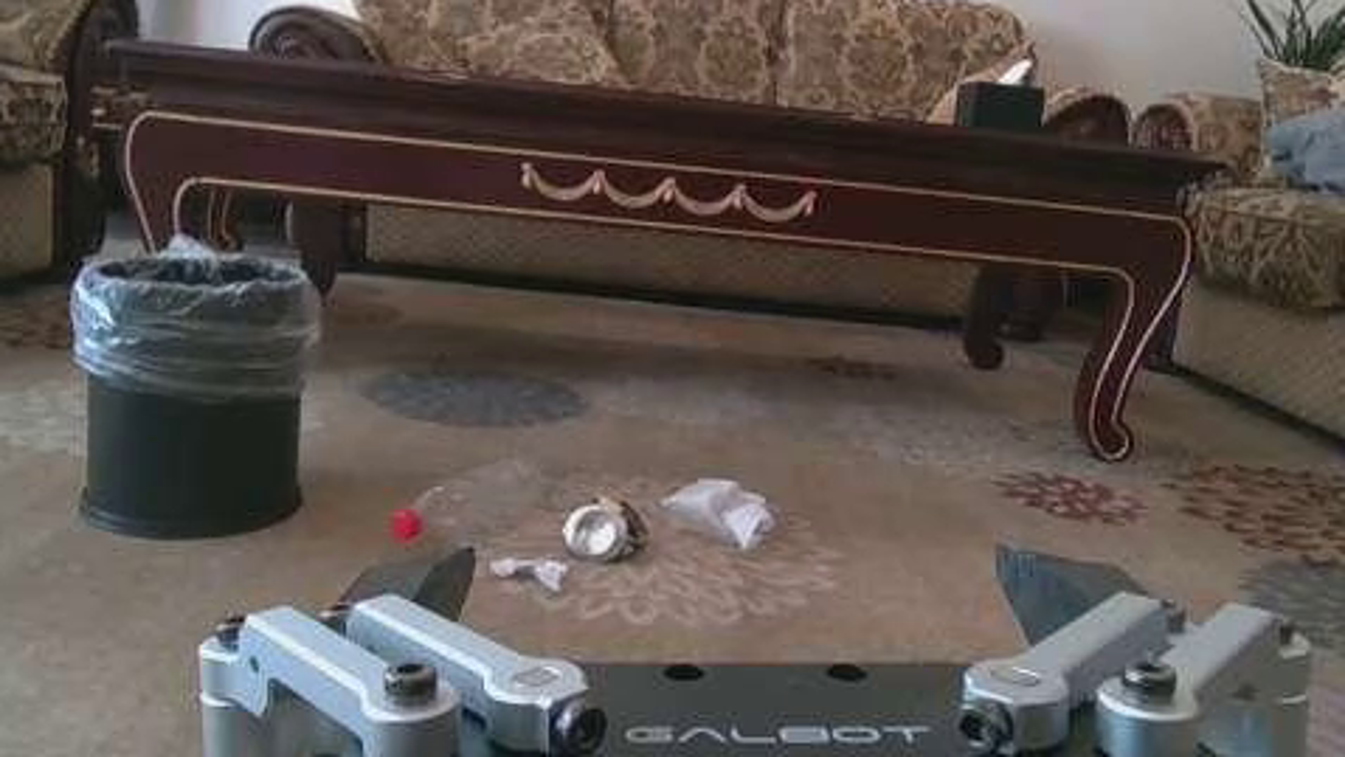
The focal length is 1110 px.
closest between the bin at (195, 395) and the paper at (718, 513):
bin
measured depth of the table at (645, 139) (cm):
169
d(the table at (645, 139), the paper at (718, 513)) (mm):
651
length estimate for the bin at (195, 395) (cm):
32
